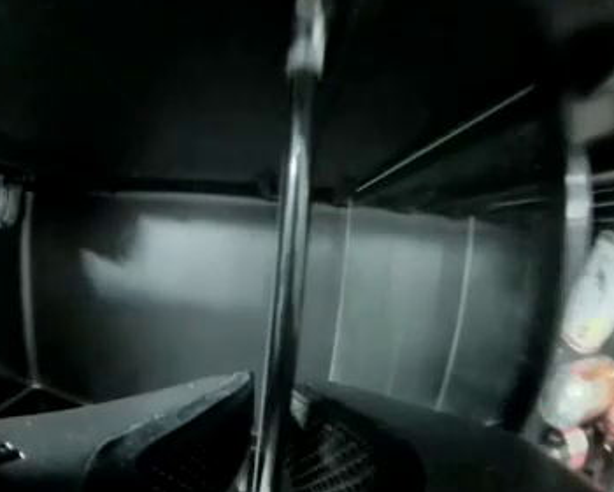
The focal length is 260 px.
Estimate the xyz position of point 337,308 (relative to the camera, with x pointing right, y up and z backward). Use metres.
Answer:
(0.032, -0.064, -0.271)

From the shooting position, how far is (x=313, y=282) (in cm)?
26.7

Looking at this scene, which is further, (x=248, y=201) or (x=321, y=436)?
(x=248, y=201)

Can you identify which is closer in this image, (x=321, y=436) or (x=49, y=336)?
(x=321, y=436)

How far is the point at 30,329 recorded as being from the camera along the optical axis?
0.750 ft

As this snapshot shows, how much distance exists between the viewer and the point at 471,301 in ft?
0.95

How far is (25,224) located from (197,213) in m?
0.24

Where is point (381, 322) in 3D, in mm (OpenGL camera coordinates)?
(80, -80, -277)

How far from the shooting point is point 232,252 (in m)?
0.26

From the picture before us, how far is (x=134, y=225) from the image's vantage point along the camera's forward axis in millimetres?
245

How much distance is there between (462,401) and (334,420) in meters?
0.32

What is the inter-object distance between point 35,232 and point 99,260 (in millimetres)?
111

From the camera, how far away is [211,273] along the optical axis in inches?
10.03

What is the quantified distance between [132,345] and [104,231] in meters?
0.13

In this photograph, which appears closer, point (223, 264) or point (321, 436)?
point (321, 436)

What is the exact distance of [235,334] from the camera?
0.852 ft

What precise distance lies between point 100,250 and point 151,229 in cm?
7.0

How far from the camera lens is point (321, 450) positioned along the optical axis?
7.8 cm

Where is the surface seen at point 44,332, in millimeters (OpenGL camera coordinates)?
(-329, -117, -233)

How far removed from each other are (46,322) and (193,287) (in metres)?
0.22

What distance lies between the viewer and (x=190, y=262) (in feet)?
0.83
